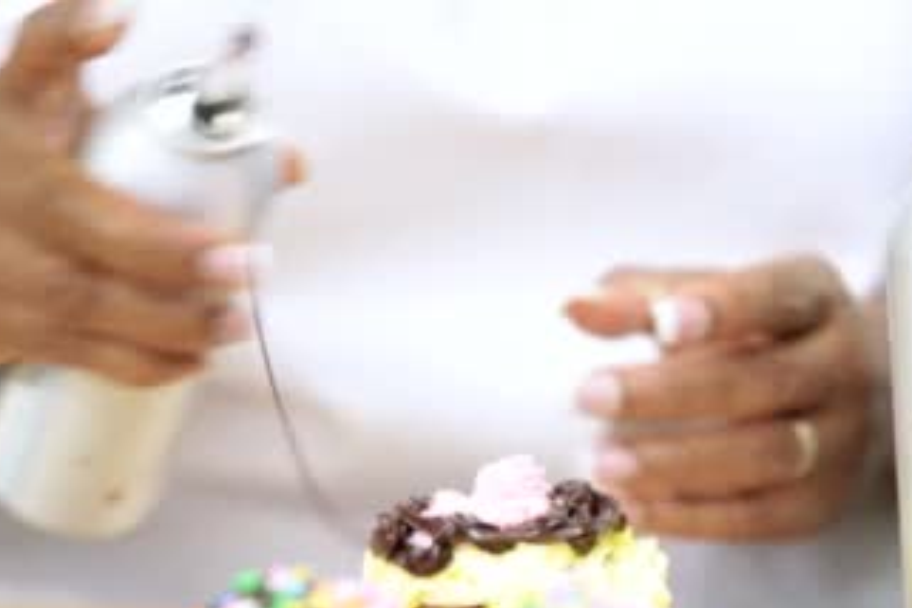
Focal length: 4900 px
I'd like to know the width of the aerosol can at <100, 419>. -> 6cm wide.
